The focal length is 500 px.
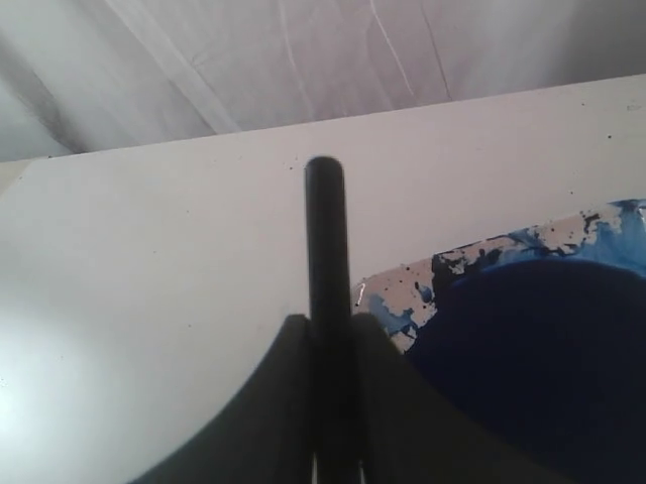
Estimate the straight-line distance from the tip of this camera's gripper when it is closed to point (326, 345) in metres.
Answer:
0.014

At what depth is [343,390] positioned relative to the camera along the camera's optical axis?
0.343 ft

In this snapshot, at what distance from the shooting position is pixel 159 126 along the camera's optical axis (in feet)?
3.063

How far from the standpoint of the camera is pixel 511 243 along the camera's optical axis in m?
0.353

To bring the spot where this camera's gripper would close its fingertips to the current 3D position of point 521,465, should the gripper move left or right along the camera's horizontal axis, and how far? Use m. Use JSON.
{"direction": "right", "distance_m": 0.023}

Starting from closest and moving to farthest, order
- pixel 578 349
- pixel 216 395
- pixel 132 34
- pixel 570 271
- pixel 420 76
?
pixel 578 349 → pixel 570 271 → pixel 216 395 → pixel 420 76 → pixel 132 34

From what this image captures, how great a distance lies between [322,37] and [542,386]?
49.2cm

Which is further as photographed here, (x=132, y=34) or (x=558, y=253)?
(x=132, y=34)

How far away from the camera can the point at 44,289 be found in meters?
0.638

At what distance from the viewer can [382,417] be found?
0.076m

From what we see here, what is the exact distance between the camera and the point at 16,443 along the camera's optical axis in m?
0.478

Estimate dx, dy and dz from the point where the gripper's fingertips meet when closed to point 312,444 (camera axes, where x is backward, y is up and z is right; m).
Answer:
(0.020, -0.011, -0.004)

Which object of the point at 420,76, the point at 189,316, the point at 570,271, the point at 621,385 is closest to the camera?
the point at 621,385

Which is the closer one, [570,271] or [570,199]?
[570,271]

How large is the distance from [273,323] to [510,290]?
195 millimetres

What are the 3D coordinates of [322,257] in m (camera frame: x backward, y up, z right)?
(-0.112, -0.008, 0.000)

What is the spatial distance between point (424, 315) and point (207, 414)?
0.190 metres

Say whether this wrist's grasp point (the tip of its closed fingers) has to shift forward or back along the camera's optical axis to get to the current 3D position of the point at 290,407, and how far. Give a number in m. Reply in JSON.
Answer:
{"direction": "back", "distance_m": 0.040}

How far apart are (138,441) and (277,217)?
23.7 cm

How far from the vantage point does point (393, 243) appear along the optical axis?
423 millimetres

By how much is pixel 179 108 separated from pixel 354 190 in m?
0.493

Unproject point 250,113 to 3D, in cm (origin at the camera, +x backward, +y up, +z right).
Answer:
(-80.4, 17.3, -11.5)

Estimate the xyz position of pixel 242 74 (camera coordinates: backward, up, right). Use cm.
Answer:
(-73.9, 21.7, -11.8)

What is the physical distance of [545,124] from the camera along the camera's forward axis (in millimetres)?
433

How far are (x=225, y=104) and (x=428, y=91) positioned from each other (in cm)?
33.8

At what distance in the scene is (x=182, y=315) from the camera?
1.599 feet
